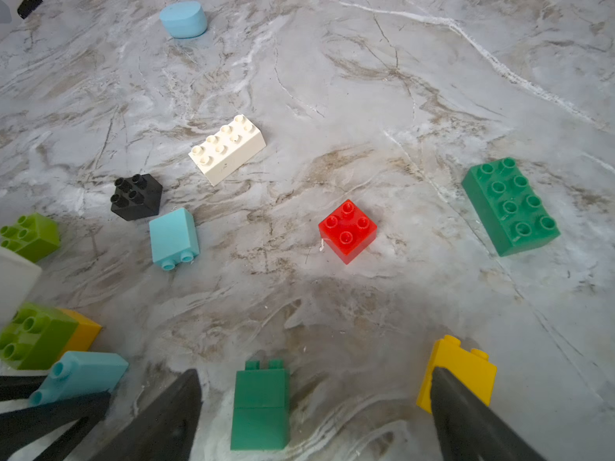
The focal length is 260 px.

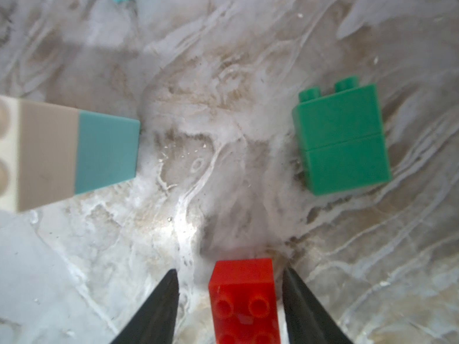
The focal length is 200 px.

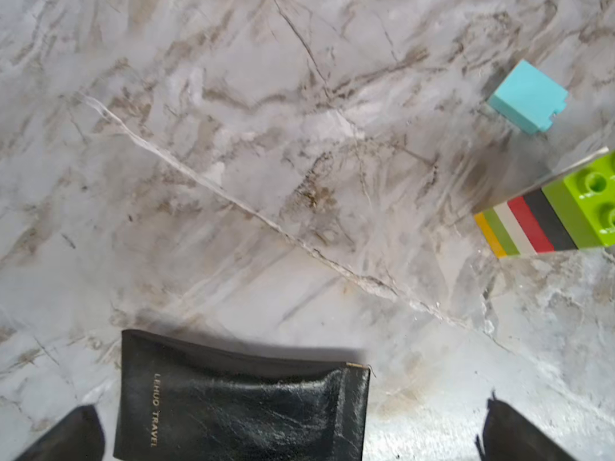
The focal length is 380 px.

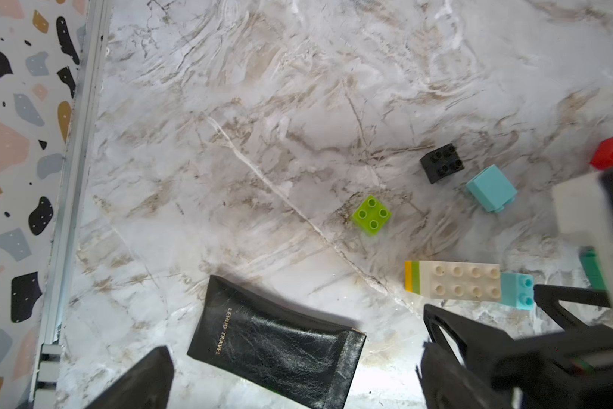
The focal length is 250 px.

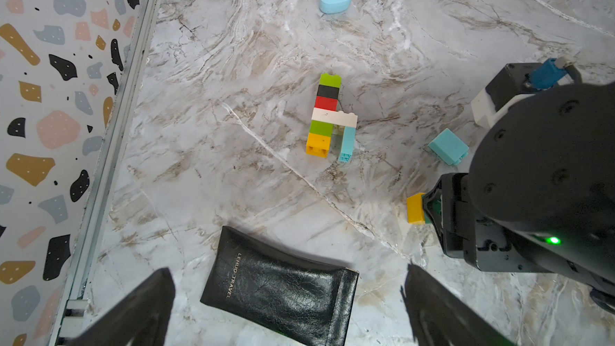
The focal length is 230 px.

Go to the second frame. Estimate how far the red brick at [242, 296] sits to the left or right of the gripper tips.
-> right by 0.5 cm
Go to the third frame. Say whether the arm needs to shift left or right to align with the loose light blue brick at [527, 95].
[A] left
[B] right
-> [B]
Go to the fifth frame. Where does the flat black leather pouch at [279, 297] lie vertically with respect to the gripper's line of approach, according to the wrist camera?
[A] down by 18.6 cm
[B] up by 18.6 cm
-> [A]
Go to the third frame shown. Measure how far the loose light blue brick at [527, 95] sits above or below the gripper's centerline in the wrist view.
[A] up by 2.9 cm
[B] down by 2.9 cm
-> [A]
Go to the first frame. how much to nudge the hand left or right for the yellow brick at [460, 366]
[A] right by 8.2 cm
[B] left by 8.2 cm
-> [A]
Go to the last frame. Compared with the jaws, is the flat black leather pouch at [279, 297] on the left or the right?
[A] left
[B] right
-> [A]
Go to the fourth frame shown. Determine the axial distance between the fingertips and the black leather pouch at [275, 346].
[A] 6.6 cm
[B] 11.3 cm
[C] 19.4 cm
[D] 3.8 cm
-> [B]
